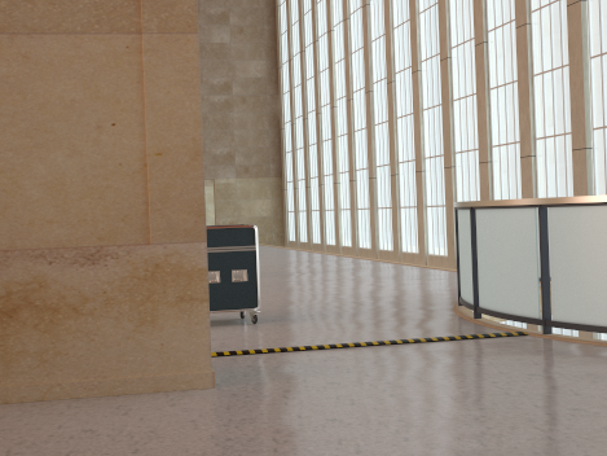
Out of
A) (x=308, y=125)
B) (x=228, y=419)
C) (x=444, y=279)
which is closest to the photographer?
(x=228, y=419)

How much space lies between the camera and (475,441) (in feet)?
27.2

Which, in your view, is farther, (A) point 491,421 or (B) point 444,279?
(B) point 444,279

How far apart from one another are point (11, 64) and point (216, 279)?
23.7 feet

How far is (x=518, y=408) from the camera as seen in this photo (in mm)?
9519

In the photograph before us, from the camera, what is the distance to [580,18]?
26.8m

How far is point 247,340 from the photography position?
15619mm

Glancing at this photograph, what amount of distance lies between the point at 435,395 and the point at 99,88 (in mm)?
4383

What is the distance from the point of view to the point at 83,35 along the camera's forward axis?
1123 centimetres

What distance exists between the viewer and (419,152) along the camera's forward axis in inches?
1568

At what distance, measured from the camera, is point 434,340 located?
14477mm

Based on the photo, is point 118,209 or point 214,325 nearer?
point 118,209

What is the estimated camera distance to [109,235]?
11288 millimetres

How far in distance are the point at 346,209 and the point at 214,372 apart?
40275 mm

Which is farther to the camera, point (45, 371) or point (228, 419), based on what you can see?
point (45, 371)

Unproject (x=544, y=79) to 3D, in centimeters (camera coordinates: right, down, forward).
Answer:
(625, -384, 2941)

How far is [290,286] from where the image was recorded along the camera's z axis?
26.2 metres

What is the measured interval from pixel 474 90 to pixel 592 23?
8.22 metres

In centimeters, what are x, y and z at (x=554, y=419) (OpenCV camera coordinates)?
(199, 151, 899)

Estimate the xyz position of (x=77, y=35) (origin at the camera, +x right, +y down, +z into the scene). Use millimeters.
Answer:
(-2188, -1863, 11216)

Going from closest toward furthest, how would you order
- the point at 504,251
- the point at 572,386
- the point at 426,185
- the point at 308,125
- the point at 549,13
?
the point at 572,386 < the point at 504,251 < the point at 549,13 < the point at 426,185 < the point at 308,125

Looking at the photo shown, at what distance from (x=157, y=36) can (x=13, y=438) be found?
4.20 metres

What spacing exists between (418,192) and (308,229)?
776 inches
